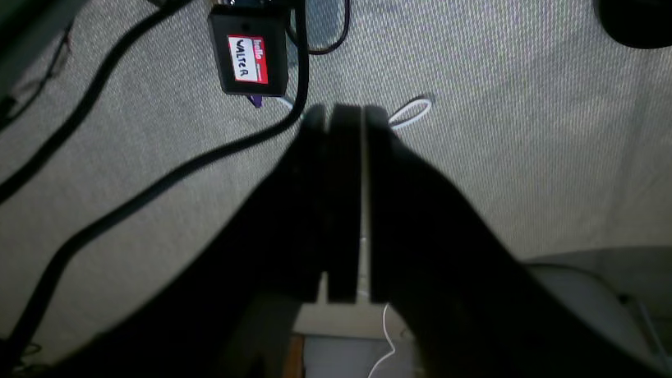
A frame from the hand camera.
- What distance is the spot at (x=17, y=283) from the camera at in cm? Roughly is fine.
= 118
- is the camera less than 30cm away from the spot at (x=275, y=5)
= No.
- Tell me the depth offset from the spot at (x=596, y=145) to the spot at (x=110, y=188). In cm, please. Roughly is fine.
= 13
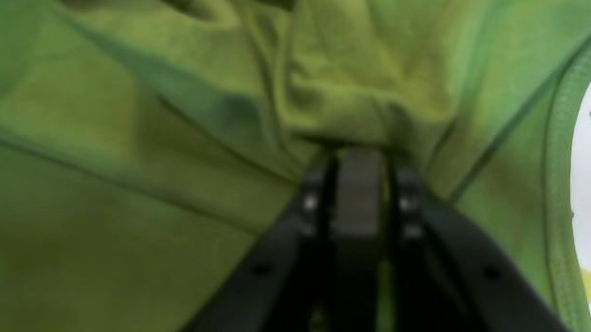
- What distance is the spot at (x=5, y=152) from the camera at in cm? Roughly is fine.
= 15
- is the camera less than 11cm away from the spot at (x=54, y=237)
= No.
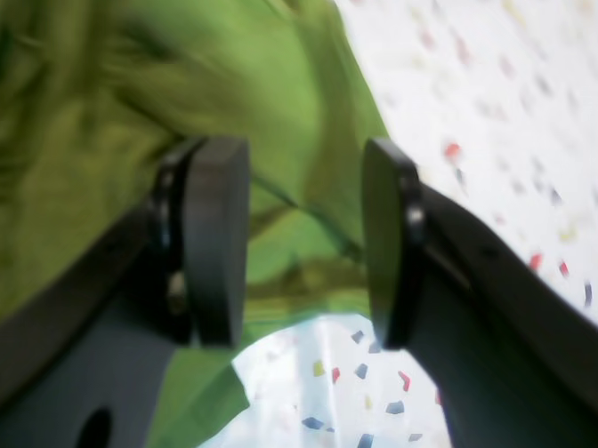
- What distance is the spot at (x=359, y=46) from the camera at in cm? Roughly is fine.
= 27
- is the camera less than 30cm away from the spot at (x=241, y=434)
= Yes.
